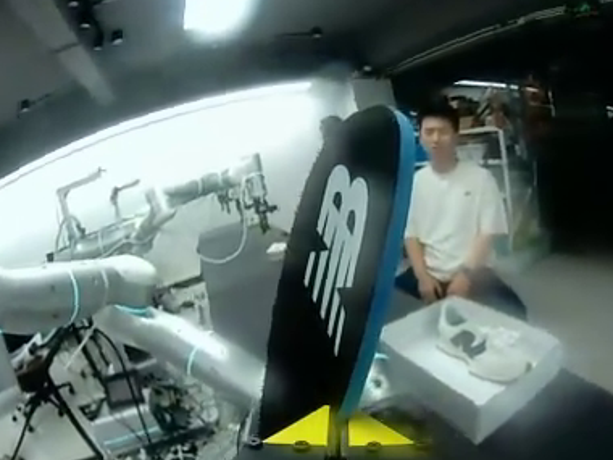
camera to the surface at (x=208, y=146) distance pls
14.8 ft
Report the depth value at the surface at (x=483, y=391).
2.0 ft
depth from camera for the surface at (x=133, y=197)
11.2 ft
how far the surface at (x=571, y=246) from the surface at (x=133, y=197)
16.2 ft
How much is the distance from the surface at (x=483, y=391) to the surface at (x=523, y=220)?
10.4 ft
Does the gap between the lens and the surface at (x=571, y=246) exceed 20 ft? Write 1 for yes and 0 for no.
0
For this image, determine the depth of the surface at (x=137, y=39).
10.4 ft
